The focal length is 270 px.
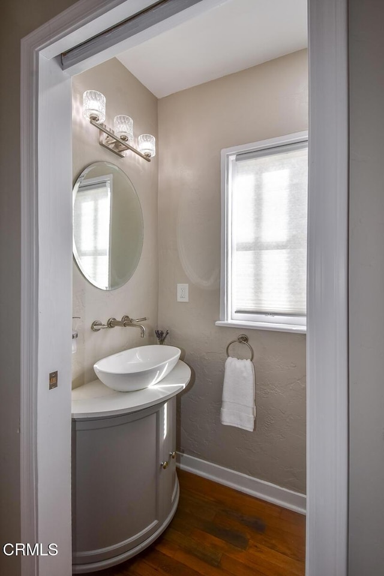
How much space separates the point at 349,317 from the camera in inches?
19.2

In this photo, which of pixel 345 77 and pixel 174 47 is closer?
pixel 345 77

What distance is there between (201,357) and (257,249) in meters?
0.81

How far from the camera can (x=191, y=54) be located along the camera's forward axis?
1.61 meters

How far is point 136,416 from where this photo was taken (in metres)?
1.23

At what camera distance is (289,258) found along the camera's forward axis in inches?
63.6

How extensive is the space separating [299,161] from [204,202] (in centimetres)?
62

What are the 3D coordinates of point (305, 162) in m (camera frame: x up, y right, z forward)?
(0.73, 0.65, 1.58)

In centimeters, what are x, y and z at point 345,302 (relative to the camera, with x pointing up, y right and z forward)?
(-3, 27, 49)

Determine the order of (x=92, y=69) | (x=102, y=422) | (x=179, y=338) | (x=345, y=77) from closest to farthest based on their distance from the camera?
(x=345, y=77)
(x=102, y=422)
(x=92, y=69)
(x=179, y=338)

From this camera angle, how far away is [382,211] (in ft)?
1.50

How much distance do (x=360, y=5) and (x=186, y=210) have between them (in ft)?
4.83

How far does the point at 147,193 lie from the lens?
6.30 ft

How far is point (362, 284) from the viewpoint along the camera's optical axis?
479 millimetres

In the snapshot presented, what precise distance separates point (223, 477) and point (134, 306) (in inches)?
49.4

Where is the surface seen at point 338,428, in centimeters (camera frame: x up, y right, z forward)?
(-25, 26, 49)

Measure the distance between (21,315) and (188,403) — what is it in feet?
4.44

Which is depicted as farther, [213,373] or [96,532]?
[213,373]

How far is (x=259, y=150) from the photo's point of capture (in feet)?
5.50

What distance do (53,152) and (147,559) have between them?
1.78 m

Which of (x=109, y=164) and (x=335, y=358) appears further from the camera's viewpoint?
(x=109, y=164)

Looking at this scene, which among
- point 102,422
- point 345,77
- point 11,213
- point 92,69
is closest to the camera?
point 345,77

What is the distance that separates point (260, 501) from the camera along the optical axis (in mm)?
1642
